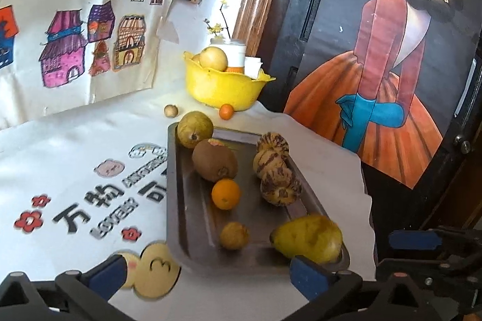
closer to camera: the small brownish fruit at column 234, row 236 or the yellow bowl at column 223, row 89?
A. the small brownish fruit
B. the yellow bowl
A. the small brownish fruit

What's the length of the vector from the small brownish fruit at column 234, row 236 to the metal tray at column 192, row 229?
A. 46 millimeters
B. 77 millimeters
A. 46 millimeters

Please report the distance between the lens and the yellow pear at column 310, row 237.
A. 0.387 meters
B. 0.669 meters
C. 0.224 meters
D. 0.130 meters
C. 0.224 meters

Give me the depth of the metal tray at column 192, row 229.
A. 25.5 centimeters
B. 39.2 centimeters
A. 25.5 centimeters

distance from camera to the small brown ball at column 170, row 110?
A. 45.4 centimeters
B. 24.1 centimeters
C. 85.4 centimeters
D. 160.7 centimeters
A. 45.4 centimeters

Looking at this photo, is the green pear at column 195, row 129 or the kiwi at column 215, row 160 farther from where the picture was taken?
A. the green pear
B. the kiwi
A. the green pear

